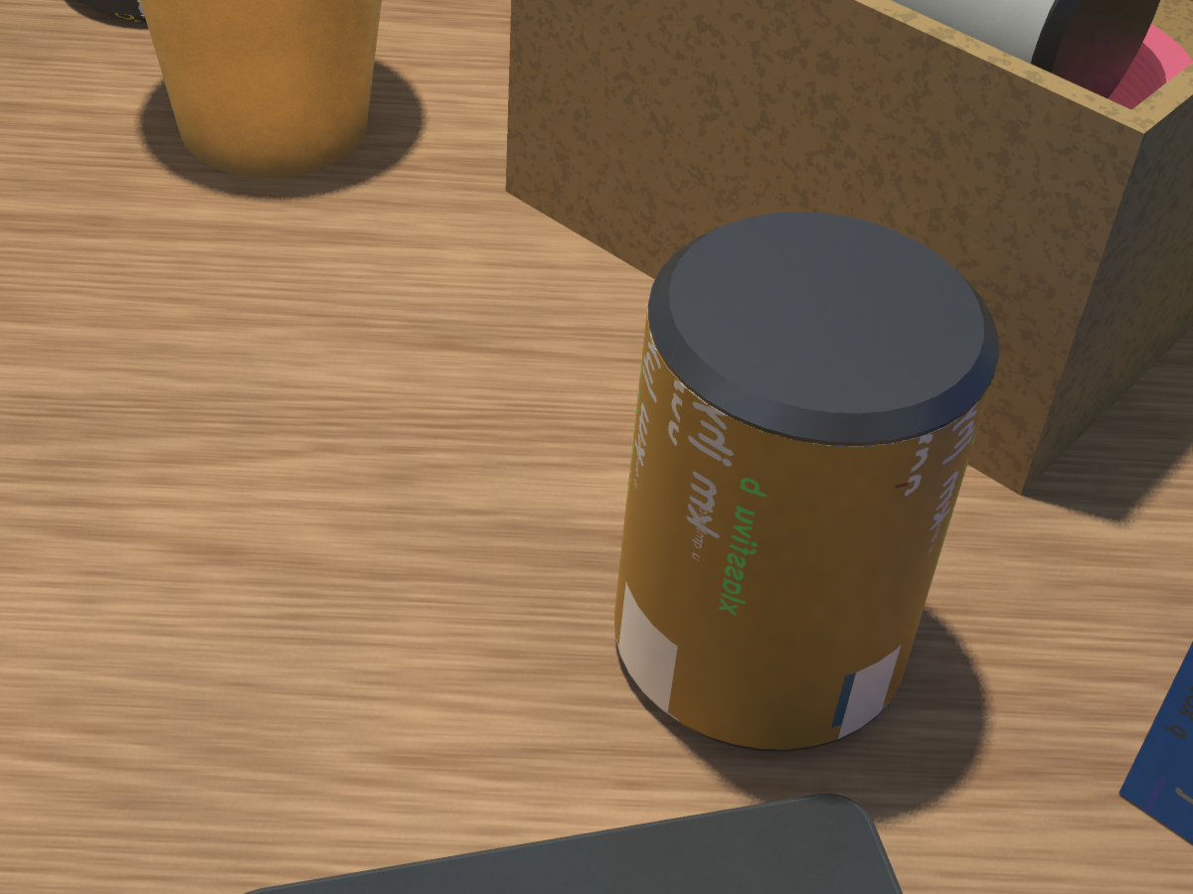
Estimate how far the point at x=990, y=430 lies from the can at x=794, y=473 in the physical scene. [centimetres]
Around 15.0 cm
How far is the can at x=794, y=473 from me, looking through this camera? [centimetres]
Around 33.2 cm
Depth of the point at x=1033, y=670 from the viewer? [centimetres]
Around 42.4 cm
